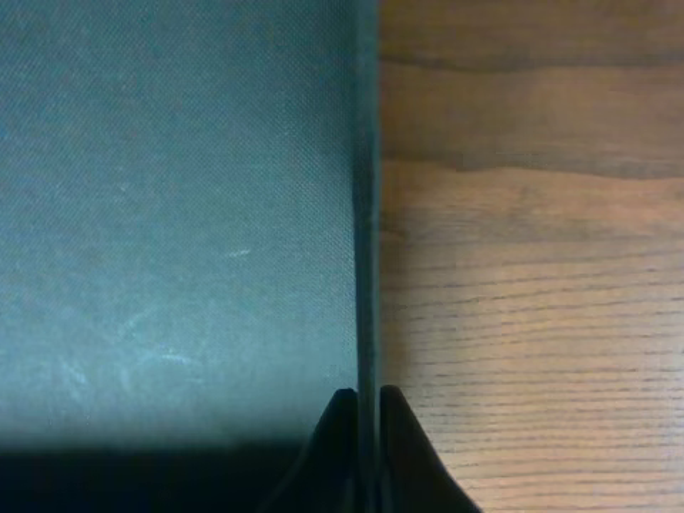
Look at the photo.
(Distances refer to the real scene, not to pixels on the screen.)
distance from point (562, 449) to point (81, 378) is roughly 16 centimeters
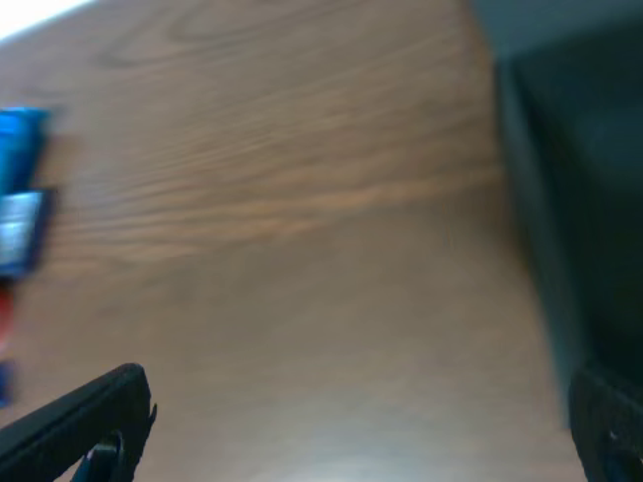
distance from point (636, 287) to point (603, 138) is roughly 9 centimeters
